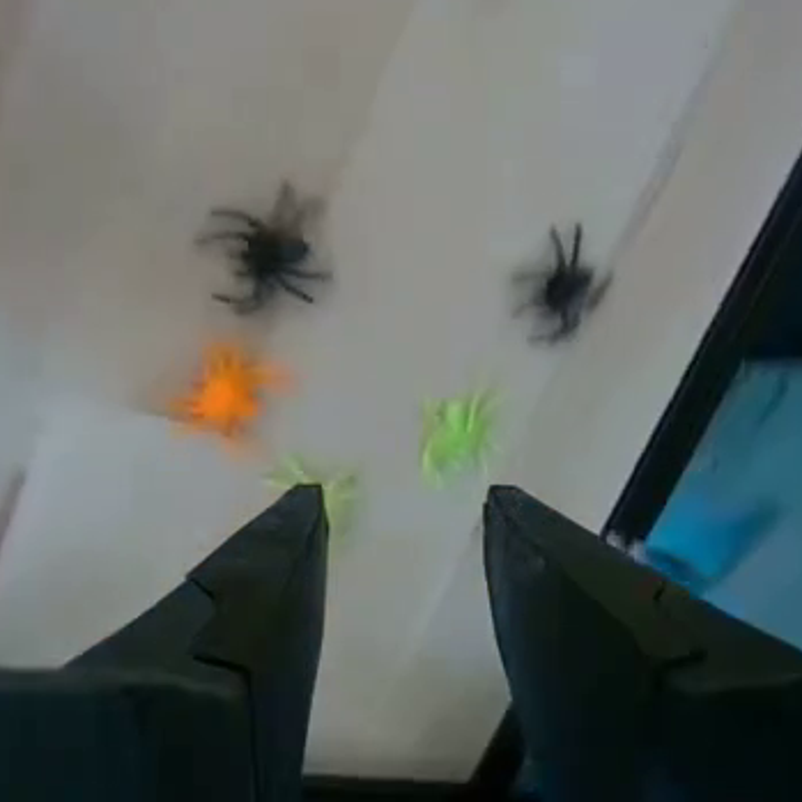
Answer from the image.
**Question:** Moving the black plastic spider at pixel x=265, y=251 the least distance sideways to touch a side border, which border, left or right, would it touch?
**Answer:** left

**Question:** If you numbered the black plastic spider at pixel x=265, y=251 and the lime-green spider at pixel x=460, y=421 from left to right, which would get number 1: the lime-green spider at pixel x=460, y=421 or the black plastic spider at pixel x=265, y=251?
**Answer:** the black plastic spider

